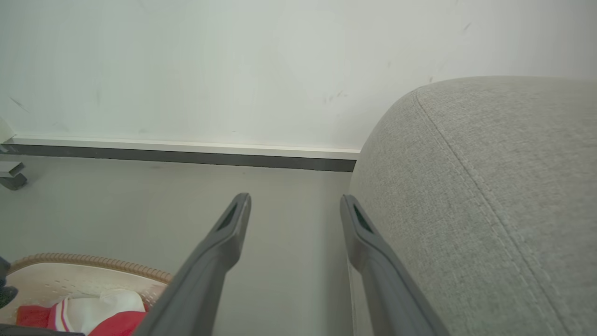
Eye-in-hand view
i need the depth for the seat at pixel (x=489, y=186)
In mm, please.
130 mm

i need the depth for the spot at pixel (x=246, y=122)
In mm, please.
556 mm

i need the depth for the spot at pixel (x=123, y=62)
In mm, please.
474 mm

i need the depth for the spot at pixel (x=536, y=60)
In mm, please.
403 mm

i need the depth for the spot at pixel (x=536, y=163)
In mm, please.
125 mm

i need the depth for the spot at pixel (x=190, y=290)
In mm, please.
63 mm

